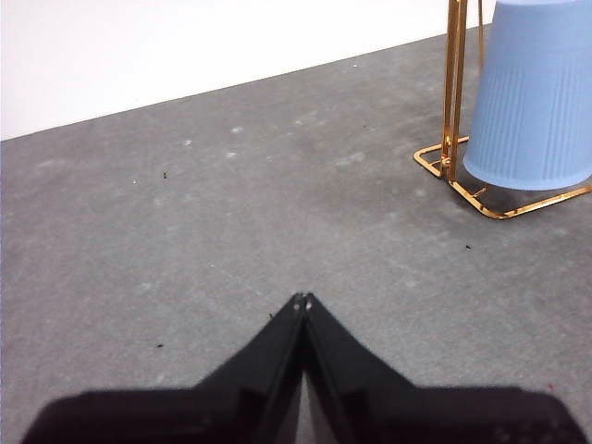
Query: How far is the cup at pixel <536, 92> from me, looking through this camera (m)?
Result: 0.245 m.
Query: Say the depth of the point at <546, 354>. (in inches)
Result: 8.9 in.
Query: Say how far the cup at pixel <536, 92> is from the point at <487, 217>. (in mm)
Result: 109 mm.
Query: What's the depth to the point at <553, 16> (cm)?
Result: 22.3 cm.
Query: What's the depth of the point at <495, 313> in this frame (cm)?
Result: 25.4 cm.
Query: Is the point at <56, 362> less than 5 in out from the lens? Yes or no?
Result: No.
